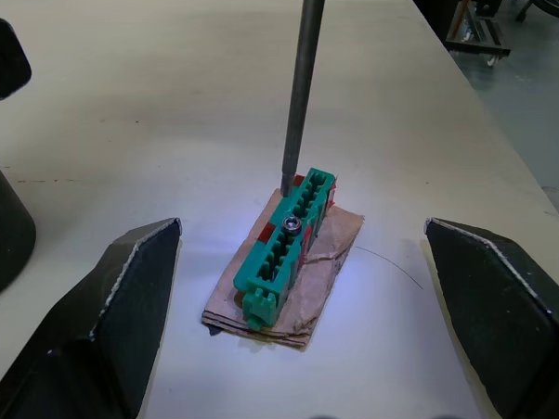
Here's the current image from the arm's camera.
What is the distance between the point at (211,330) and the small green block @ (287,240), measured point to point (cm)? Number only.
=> 3.0
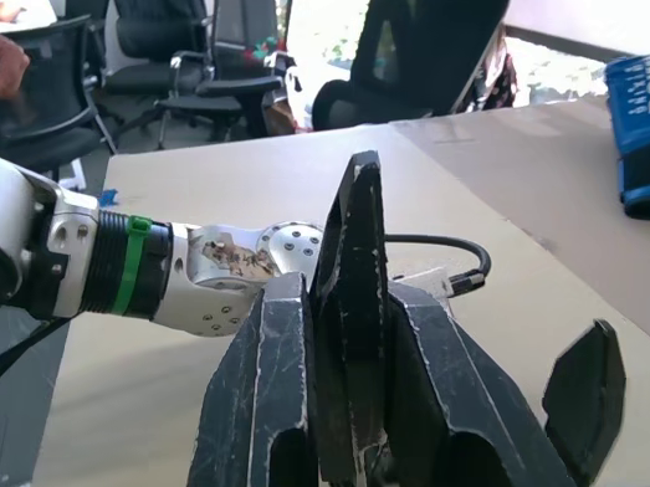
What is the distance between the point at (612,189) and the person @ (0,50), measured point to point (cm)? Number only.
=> 68.4
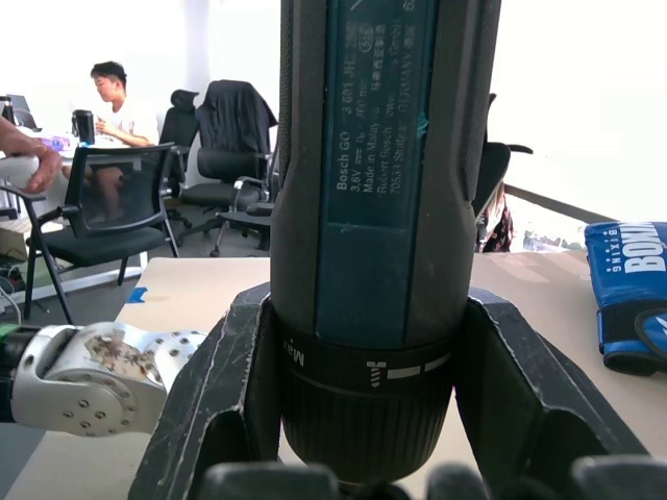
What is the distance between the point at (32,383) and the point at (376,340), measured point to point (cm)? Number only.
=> 24.3
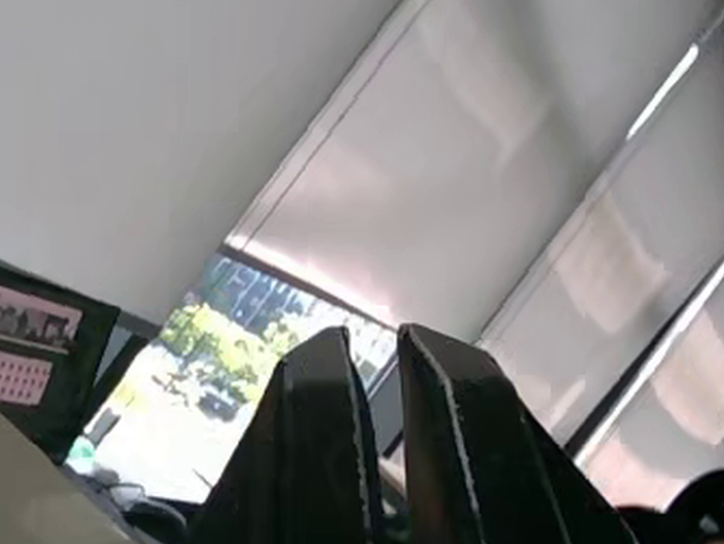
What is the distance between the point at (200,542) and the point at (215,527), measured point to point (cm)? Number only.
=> 0.2
